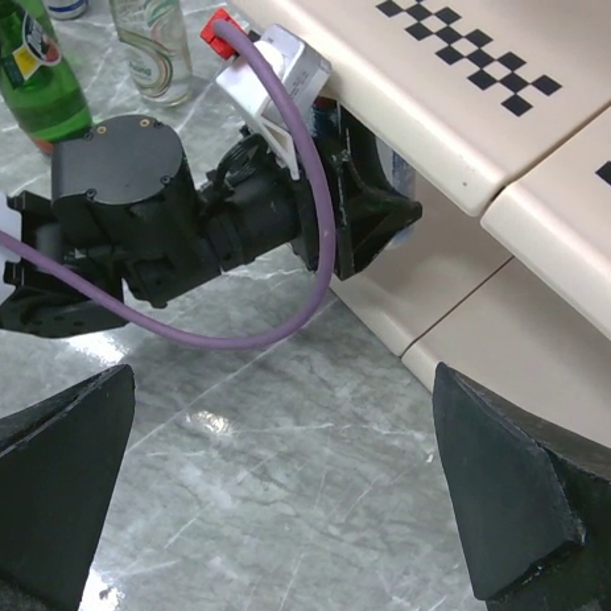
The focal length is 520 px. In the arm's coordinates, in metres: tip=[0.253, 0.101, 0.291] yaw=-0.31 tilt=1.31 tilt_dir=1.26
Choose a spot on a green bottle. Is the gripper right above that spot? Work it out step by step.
Green bottle: at (38, 85)
Spot straight below the gripper: (289, 491)
Error right in the image ≈ -0.220 m
Error up in the image ≈ 0.321 m
Image right, in the arm's axes = (cos(yaw), sin(yaw)) = (cos(-0.31), sin(-0.31)) = (0.952, -0.305)
Image up, in the arm's axes = (-sin(yaw), cos(yaw)) = (0.305, 0.952)
Move = error right * image right + error up * image up = -0.220 * (0.952, -0.305) + 0.321 * (0.305, 0.952) = (-0.112, 0.373) m
Target = tip + move = (0.253, 0.101) + (-0.112, 0.373) = (0.141, 0.474) m
Distance to move = sqrt((-0.112)^2 + 0.373^2) = 0.389 m
Lined up (within 0.02 m)? 0.389 >= 0.02, so no
